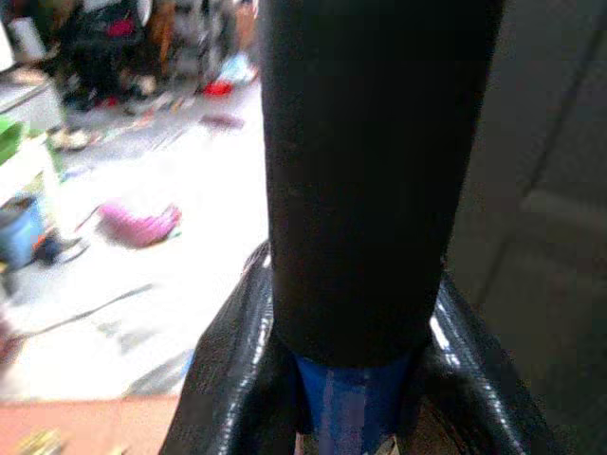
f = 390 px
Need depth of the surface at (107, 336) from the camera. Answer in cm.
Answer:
107.1 cm.
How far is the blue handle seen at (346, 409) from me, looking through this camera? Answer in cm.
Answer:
6.4 cm.
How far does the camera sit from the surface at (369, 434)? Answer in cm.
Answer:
6.7 cm.
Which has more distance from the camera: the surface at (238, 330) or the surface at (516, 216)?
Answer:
The surface at (516, 216).
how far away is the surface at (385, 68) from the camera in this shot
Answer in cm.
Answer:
6.1 cm.
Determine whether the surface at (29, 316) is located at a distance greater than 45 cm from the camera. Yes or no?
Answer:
Yes.
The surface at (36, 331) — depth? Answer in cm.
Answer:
107.4 cm.
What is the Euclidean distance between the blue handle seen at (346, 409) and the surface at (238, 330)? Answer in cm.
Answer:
2.2 cm.
